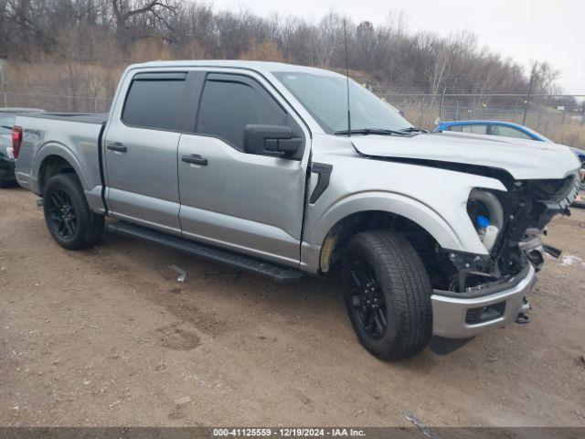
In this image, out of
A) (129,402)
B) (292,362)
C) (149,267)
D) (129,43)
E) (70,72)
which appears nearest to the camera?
(129,402)

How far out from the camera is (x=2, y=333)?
356cm

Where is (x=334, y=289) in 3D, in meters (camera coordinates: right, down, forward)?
(0.41, 0.68, 4.66)

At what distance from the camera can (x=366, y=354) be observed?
11.3ft

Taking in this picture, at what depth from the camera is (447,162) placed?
307 cm

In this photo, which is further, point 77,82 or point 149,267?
point 77,82

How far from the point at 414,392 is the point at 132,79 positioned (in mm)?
3979

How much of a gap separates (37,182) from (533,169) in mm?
5287

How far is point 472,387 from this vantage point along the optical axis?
3.15 metres

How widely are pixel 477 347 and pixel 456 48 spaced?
19.0 meters

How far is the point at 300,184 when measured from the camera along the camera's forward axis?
3486 millimetres

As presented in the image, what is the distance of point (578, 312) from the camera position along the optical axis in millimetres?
4328

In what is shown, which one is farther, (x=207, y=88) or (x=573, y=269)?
(x=573, y=269)

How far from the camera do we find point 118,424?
2.61 m

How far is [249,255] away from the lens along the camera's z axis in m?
3.98

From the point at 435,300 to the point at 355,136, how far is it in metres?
1.36

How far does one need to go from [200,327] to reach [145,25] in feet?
121

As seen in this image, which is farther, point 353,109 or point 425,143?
point 353,109

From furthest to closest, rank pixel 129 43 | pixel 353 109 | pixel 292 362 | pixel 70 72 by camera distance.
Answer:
1. pixel 129 43
2. pixel 70 72
3. pixel 353 109
4. pixel 292 362

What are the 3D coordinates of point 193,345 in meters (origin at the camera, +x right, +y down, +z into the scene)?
(-0.73, 0.92, 3.48)

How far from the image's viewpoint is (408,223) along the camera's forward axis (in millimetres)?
3375

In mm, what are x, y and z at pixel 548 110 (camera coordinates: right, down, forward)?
(8093, -3448, 15016)

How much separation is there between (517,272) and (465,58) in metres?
26.7
